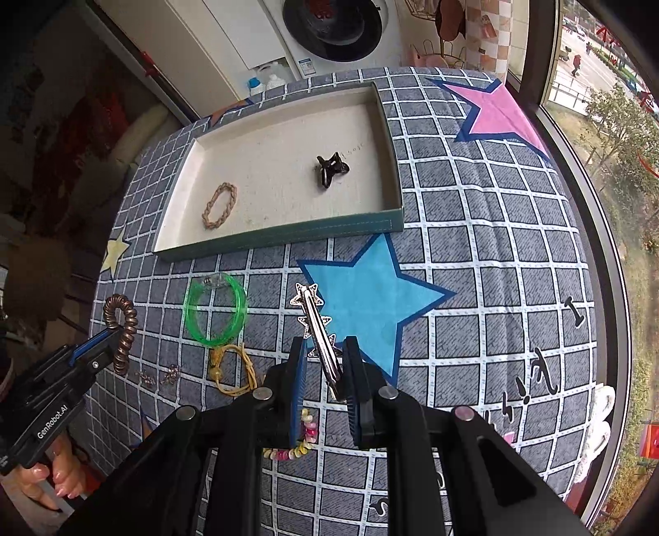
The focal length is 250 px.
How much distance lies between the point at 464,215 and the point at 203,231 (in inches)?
11.54

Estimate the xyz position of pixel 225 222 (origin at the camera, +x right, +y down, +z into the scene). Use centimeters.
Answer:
(-11.5, -7.0, 27.9)

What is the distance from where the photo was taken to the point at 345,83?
0.308m

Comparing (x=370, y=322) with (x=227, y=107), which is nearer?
(x=370, y=322)

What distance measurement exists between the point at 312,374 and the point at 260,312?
0.077 m

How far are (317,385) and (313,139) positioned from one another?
0.276 m

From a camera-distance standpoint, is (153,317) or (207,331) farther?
(153,317)

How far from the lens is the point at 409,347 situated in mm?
187

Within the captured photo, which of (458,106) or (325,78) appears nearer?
(458,106)

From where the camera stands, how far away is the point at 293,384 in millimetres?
81

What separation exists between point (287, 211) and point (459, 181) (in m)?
0.179

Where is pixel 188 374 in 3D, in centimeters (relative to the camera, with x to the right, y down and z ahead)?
(-14.9, 10.3, 24.0)

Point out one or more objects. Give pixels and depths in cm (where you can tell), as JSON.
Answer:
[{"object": "checked tablecloth", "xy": [474, 215], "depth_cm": 19.6}, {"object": "silver star hair clip", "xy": [315, 320], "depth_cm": 12.6}, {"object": "yellow cord bracelet", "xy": [233, 371]}]

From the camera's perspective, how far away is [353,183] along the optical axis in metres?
0.242

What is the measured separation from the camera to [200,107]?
910mm

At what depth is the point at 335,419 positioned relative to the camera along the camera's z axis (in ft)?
0.610

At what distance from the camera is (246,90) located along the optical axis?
1.029m

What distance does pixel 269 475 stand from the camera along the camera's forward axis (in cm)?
18.4
